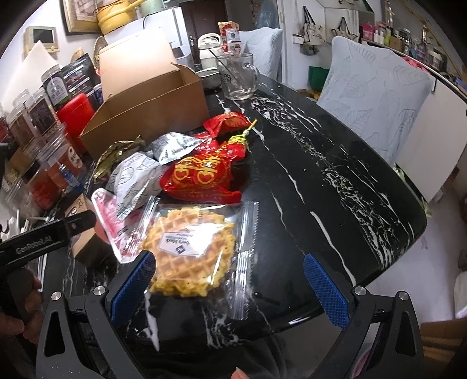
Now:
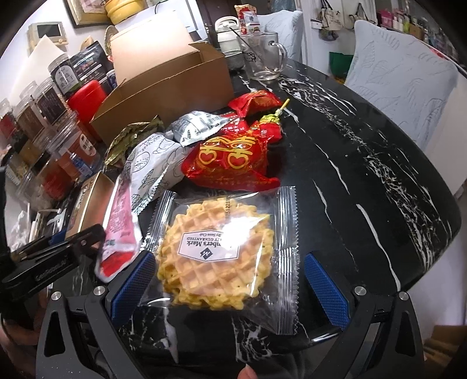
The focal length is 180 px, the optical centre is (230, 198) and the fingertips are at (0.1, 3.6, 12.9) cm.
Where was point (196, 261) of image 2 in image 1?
[172, 254]
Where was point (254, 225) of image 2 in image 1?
[219, 230]
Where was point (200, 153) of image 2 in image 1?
[175, 170]
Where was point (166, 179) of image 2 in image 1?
[146, 192]
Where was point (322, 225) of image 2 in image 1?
[277, 230]
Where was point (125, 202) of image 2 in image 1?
[110, 209]
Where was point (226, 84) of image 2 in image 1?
[202, 106]
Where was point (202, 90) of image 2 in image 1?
[181, 110]
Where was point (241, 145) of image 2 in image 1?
[209, 164]
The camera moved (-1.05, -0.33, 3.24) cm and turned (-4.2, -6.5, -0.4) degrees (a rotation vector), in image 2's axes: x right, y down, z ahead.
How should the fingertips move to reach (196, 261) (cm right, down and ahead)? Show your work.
Match in image 1: (172, 254)
Lens distortion: too large to triangulate
Estimated depth ~ 10.9 cm
Right of the camera ~ -2.1 cm
Down from the camera ~ 4.0 cm
Offset = (right, down, depth) - fingertips = (-2.1, 4.0, 10.9) - (0.1, 3.6, 12.9) = (-2.2, 0.4, -2.0) cm
Would the fingertips close on that exact spot? maybe
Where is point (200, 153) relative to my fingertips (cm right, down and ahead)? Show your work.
Match in image 1: (175, 170)
Lens distortion: small
Corrected for the turn = (175, 170) rotated by (4.2, 6.5, 0.4) degrees = (196, 157)
Shift in x = 196 - 200 = -4 px, too small to triangulate
Estimated depth ~ 16.1 cm
Right of the camera ~ -2.7 cm
Down from the camera ~ -4.2 cm
Offset = (right, down, depth) - fingertips = (-2.7, -4.2, 16.1) - (0.1, 3.6, 12.9) = (-2.8, -7.8, 3.2) cm
Would the fingertips close on that exact spot? no
